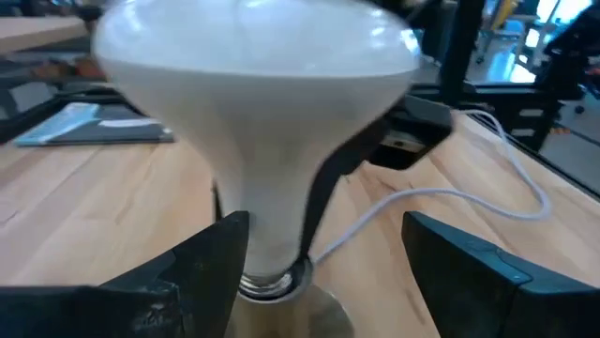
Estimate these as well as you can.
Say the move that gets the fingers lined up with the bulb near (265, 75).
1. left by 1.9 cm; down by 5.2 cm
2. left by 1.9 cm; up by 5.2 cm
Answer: 2. left by 1.9 cm; up by 5.2 cm
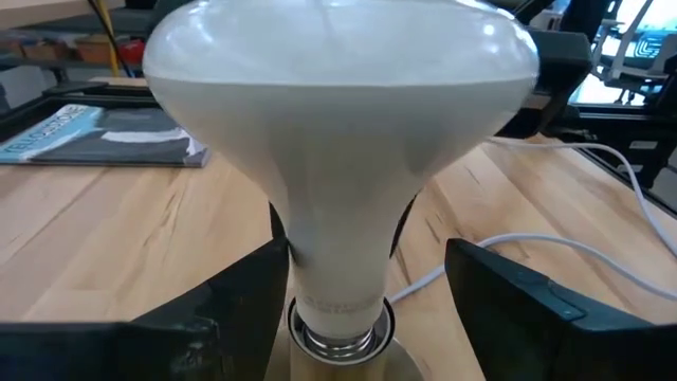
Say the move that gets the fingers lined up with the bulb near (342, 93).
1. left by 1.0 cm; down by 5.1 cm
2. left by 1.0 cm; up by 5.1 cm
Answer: 2. left by 1.0 cm; up by 5.1 cm
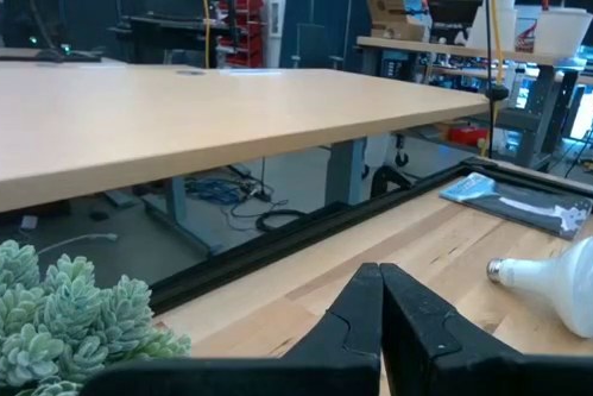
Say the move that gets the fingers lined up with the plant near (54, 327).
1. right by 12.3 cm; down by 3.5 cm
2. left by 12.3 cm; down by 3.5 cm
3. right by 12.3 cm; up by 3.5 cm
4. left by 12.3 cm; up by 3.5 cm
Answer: 2. left by 12.3 cm; down by 3.5 cm
